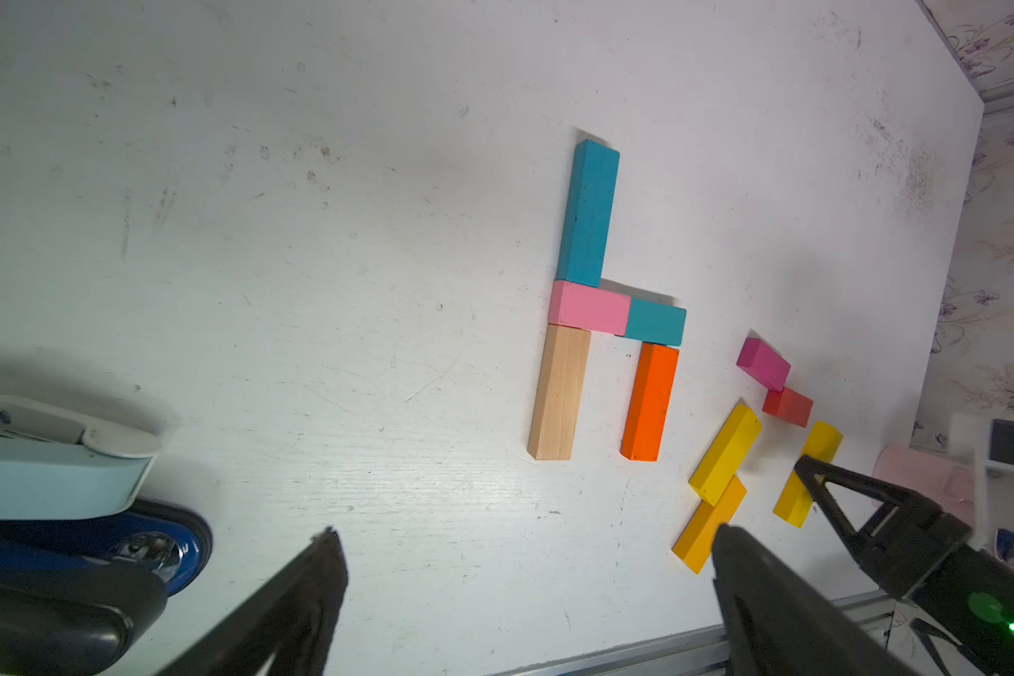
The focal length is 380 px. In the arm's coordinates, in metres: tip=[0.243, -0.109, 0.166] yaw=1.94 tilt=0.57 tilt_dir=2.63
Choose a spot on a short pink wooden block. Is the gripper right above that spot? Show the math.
Short pink wooden block: pixel (587, 308)
Where the gripper would land: (422, 392)
Error right in the image ≈ 0.112 m
Error up in the image ≈ 0.047 m
Image right, in the arm's axes = (cos(yaw), sin(yaw)) = (cos(1.94), sin(1.94)) = (-0.361, 0.933)
Image up, in the arm's axes = (-sin(yaw), cos(yaw)) = (-0.933, -0.361)
Move = error right × image right + error up × image up = 0.112 × (-0.361, 0.933) + 0.047 × (-0.933, -0.361) = (-0.084, 0.088) m
Goal = tip + move = (0.243, -0.109) + (-0.084, 0.088) = (0.159, -0.021) m
Distance to move = √((-0.084)² + 0.088²) = 0.122 m
Lined up (within 0.02 m)? 0.122 ≥ 0.02, so no
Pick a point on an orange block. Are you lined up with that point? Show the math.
Orange block: pixel (655, 376)
Where the gripper would land: (422, 392)
Error right in the image ≈ 0.179 m
Error up in the image ≈ -0.007 m, ignoring height (the point only appears above the landing spot because of the viewpoint)
Image right, in the arm's axes = (cos(yaw), sin(yaw)) = (cos(1.94), sin(1.94)) = (-0.361, 0.933)
Image up, in the arm's axes = (-sin(yaw), cos(yaw)) = (-0.933, -0.361)
Move = error right × image right + error up × image up = 0.179 × (-0.361, 0.933) + (-0.007) × (-0.933, -0.361) = (-0.058, 0.170) m
Goal = tip + move = (0.243, -0.109) + (-0.058, 0.170) = (0.185, 0.061) m
Distance to move = √((-0.058)² + 0.170²) = 0.180 m
Lined up (within 0.02 m)? 0.180 ≥ 0.02, so no
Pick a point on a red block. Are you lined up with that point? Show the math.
Red block: pixel (786, 404)
Where the gripper would land: (422, 392)
Error right in the image ≈ 0.358 m
Error up in the image ≈ -0.053 m
Image right, in the arm's axes = (cos(yaw), sin(yaw)) = (cos(1.94), sin(1.94)) = (-0.361, 0.933)
Image up, in the arm's axes = (-sin(yaw), cos(yaw)) = (-0.933, -0.361)
Move = error right × image right + error up × image up = 0.358 × (-0.361, 0.933) + (-0.053) × (-0.933, -0.361) = (-0.080, 0.353) m
Goal = tip + move = (0.243, -0.109) + (-0.080, 0.353) = (0.163, 0.244) m
Distance to move = √((-0.080)² + 0.353²) = 0.362 m
Lined up (within 0.02 m)? 0.362 ≥ 0.02, so no
